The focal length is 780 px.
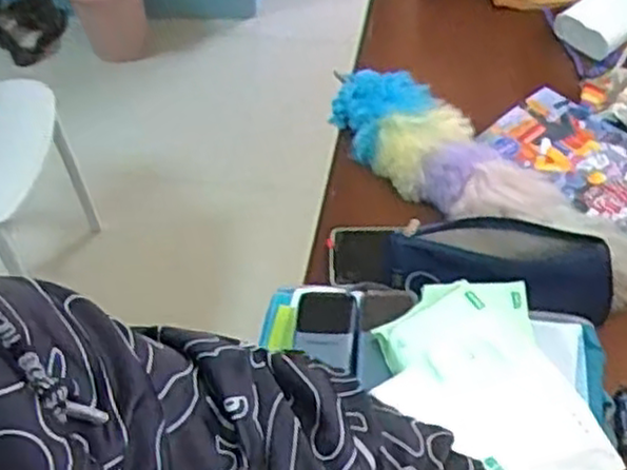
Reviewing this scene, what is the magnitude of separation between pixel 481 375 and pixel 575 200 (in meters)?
0.302

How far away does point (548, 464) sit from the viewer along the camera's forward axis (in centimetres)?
57.2

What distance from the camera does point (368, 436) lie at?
31.4 cm

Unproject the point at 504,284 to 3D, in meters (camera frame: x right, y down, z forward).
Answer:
(0.173, 0.045, 0.709)

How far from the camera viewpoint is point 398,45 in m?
1.136

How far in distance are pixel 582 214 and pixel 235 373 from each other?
23.69 inches

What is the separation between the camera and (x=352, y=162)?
0.958 m

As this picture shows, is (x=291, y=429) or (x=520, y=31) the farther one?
(x=520, y=31)

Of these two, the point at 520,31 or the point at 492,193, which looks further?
the point at 520,31

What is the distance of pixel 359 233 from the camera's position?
2.834 ft

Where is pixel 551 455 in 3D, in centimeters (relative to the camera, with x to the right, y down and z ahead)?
(17.5, 16.3, 57.4)

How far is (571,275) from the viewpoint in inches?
27.96

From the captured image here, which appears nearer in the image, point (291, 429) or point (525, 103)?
point (291, 429)

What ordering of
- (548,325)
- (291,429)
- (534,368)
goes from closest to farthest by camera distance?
(291,429) < (534,368) < (548,325)

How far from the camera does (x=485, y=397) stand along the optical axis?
604mm

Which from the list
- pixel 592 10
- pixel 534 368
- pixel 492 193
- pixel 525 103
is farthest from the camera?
pixel 592 10

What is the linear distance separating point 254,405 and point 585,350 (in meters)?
0.501

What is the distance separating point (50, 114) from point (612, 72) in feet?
4.979

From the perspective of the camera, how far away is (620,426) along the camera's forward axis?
2.238 ft

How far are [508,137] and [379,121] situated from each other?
15.0 cm

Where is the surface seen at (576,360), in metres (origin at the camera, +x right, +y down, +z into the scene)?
(0.234, 0.112, 0.691)

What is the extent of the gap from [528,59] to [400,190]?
0.415 m

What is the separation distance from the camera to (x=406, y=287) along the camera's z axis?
716 mm
